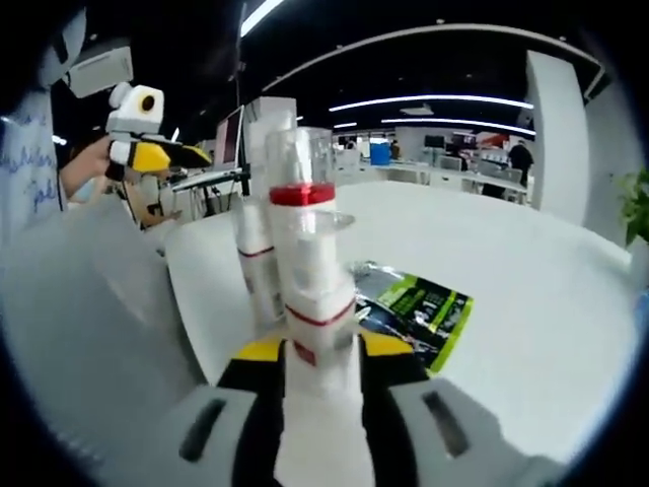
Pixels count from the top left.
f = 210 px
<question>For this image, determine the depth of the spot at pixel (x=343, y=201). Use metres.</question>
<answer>0.670 m</answer>
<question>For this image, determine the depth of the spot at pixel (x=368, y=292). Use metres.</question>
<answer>0.225 m</answer>
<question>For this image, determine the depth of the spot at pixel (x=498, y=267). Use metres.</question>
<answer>0.242 m</answer>
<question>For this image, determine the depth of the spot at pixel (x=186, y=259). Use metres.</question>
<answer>0.333 m</answer>
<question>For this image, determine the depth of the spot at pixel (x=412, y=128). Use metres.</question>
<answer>4.699 m</answer>
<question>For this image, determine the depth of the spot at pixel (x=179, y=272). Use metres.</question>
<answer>0.288 m</answer>
